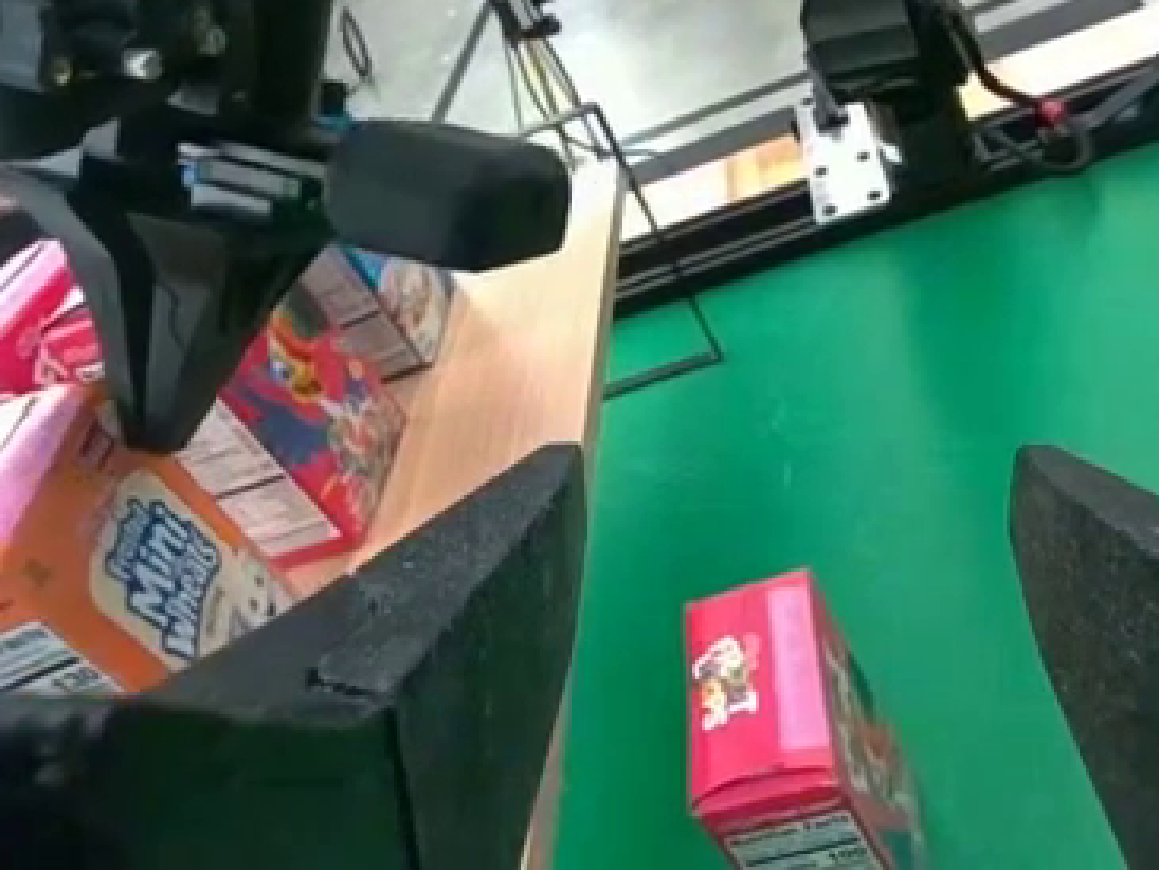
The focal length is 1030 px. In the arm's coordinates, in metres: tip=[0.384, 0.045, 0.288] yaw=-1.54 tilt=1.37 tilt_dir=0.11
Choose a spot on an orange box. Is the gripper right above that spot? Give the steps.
Orange box: at (68, 573)
Spot straight below the gripper: below the image
Gap right in the image ≈ -0.185 m
Gap up in the image ≈ 0.085 m
Image right, in the arm's axes = (cos(yaw), sin(yaw)) = (cos(-1.54), sin(-1.54)) = (0.031, -1.000)
Image up, in the arm's axes = (-sin(yaw), cos(yaw)) = (1.000, 0.031)
Move = gap right · image right + gap up · image up = -0.185 · (0.031, -1.000) + 0.085 · (1.000, 0.031) = (0.079, 0.188) m
Goal = tip + move = (0.384, 0.045) + (0.079, 0.188) = (0.463, 0.233) m
Length of the move = √(0.079² + 0.188²) = 0.204 m
Lined up (within 0.02 m)? 0.204 ≥ 0.02, so no
